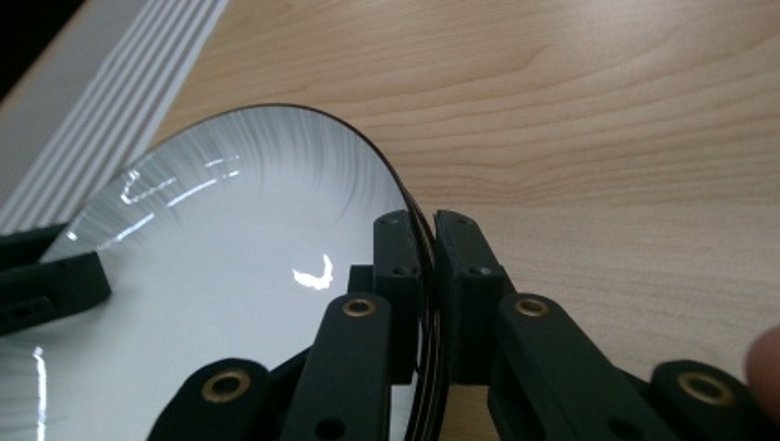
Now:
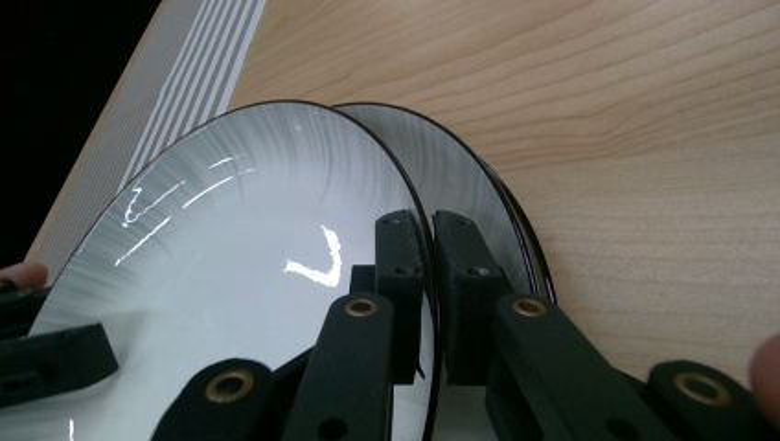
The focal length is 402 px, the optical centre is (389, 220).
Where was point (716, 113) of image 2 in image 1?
[598, 182]
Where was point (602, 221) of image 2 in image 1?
[502, 258]
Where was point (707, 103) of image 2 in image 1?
[593, 173]
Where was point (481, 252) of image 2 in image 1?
on the gripper
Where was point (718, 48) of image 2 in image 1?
[607, 129]
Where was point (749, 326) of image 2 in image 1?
hidden
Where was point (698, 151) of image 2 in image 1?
[581, 211]
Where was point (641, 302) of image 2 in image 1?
hidden
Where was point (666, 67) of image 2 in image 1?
[569, 136]
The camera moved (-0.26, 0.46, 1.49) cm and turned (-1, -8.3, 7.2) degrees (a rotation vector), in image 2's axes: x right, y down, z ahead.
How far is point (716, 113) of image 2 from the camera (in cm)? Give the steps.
In image 1: (598, 182)
Lens distortion: small
With the camera's turn undone = (598, 182) rotated by (1, 8.3, -7.2) degrees = (671, 139)
Parallax in x = 671 - 716 = -45 px
Pixels from centre = 671 - 389 = 282 px
Depth = (focal length * move right - pixels from centre * move ahead) / parallax = (402 * (-0.26) - 282 * 1.49) / (-45) = (-104.52 - 420.18) / (-45) = -524.7 / (-45) = 11.7 cm
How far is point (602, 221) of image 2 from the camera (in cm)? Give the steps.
In image 1: (502, 258)
Lens distortion: small
With the camera's turn undone = (502, 258) rotated by (1, 8.3, -7.2) degrees = (571, 234)
Parallax in x = 571 - 602 = -31 px
Pixels from centre = 571 - 389 = 182 px
Depth = (focal length * move right - pixels from centre * move ahead) / parallax = (402 * (-0.26) - 182 * 1.49) / (-31) = (-104.52 - 271.18) / (-31) = -375.7 / (-31) = 12.1 cm
